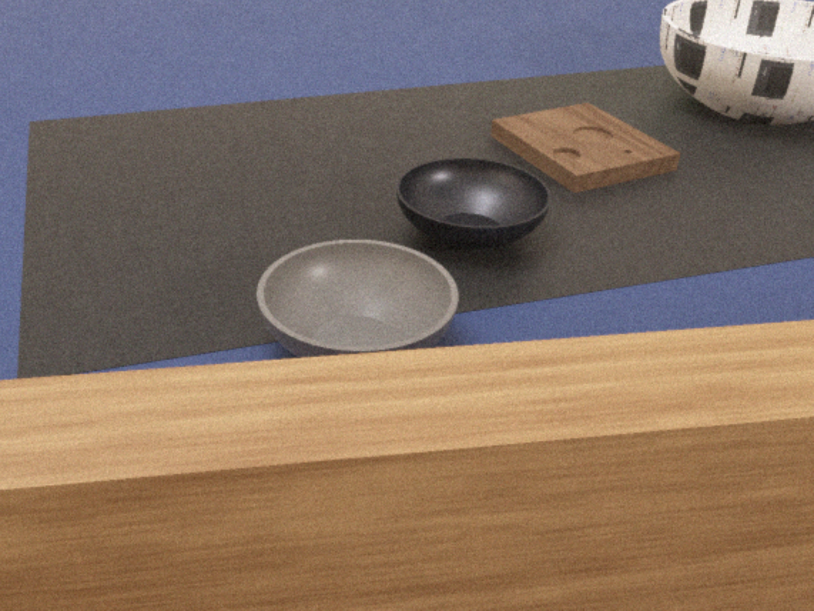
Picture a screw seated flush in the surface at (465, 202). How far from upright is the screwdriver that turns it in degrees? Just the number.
32

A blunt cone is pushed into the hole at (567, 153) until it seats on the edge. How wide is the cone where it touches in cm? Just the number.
2

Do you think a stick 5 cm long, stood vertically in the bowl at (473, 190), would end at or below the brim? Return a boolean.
False

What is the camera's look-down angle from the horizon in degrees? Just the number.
34

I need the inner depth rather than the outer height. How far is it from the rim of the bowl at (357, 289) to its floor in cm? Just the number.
3

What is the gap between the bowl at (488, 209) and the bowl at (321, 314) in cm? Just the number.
4

